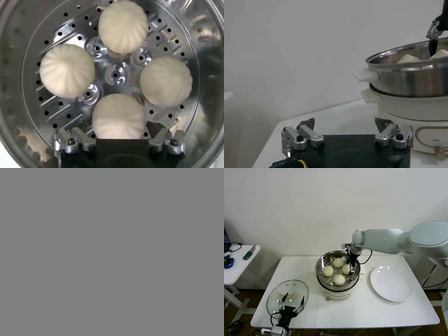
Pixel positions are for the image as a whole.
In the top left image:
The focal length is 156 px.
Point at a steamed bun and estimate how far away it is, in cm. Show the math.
Location: (67, 71)
Endpoints: (47, 90), (86, 51)
Size in pixels = √((86 − 47)² + (90 − 51)²) = 55 px
Physical size ≈ 7.2 cm
Distance from the camera = focal length × physical size ÷ size in pixels = 156 × 7.2 ÷ 55 = 20.4 cm
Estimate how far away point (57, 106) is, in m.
0.234
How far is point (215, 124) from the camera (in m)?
0.186
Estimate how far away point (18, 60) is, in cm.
22.1
